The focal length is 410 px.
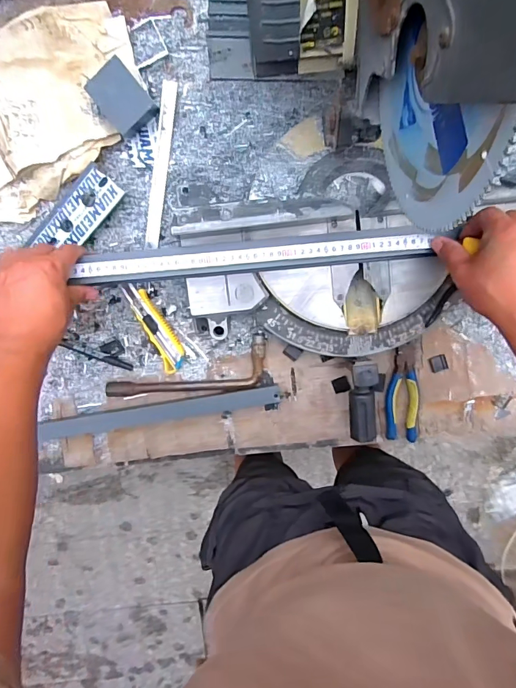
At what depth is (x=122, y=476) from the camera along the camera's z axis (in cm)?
140.7

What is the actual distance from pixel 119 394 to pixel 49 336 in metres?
0.214

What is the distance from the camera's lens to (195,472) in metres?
1.400

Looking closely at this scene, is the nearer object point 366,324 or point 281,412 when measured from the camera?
point 366,324

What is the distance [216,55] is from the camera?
0.536m

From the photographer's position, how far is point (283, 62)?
42.7 cm

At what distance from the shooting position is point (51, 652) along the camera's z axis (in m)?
1.579

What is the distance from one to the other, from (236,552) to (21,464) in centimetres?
35.9

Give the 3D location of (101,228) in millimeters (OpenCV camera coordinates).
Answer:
(-236, -173, 623)

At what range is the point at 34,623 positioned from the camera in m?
1.571

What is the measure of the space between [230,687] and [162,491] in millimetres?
1212

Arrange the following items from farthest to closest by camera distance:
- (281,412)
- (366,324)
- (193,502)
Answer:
(193,502)
(281,412)
(366,324)

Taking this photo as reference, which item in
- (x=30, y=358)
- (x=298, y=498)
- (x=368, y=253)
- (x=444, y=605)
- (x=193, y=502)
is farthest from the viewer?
(x=193, y=502)

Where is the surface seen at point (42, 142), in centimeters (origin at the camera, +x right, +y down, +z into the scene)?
(-30.9, -29.0, 59.5)

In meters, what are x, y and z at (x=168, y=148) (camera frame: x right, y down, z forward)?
(-0.129, -0.282, 0.598)

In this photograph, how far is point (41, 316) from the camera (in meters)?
0.449

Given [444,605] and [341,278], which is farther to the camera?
[341,278]

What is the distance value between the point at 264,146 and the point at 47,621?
1.850m

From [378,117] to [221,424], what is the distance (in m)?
0.477

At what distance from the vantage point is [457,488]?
1477 mm

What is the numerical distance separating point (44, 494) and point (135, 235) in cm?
121.3

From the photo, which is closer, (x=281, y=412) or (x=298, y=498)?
(x=281, y=412)

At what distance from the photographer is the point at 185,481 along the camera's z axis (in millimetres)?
1399
